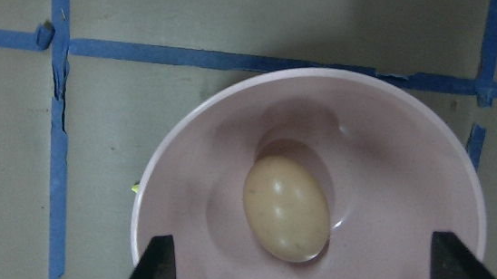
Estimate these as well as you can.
Compared with the fingertips, the egg sits off to the side by 0.4cm to the left.
From the look of it, the egg is 21.1cm from the camera.
